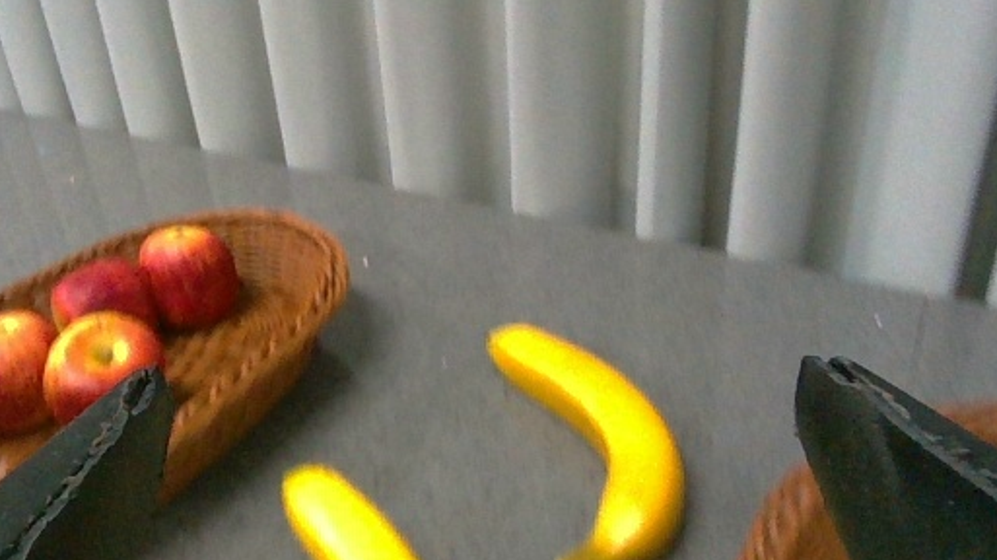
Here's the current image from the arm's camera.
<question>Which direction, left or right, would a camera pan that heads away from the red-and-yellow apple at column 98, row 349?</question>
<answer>right</answer>
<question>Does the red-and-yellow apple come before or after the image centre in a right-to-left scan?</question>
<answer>after</answer>
